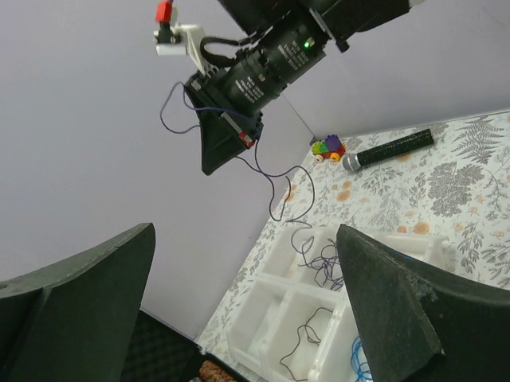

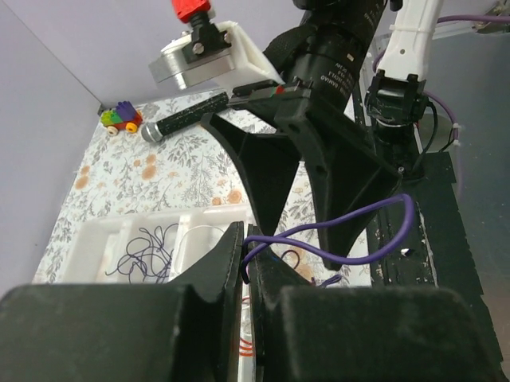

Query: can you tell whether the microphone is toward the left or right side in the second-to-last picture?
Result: Right.
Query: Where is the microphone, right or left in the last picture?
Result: Left.
